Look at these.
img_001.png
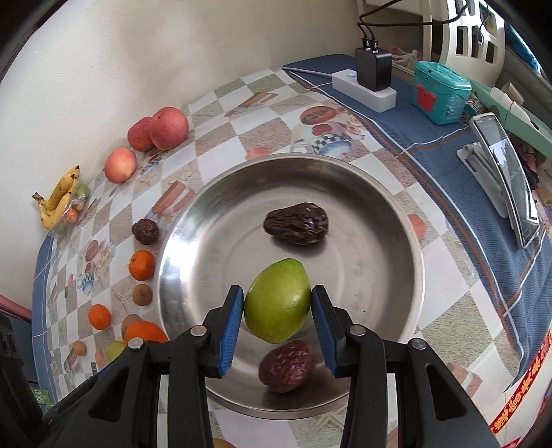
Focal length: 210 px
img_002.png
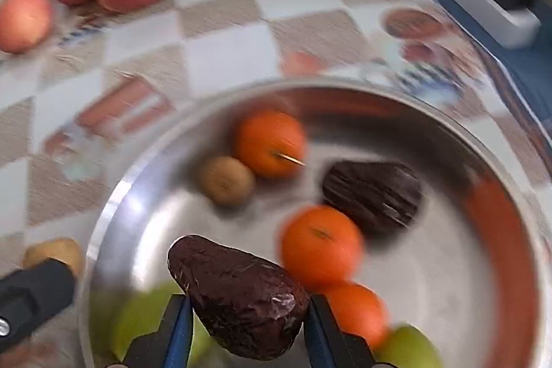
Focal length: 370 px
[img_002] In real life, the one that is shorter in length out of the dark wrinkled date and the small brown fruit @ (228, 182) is the small brown fruit.
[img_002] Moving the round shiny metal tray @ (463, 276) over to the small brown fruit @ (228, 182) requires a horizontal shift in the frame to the left.
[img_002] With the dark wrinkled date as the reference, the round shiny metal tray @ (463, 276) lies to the right in the picture.
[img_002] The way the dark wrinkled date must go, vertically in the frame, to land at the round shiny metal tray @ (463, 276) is down.
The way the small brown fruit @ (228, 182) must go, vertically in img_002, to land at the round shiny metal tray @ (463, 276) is down.
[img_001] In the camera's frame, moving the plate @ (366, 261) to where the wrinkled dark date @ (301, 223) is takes 5.7cm left, 3.2cm up and 0.2cm back.
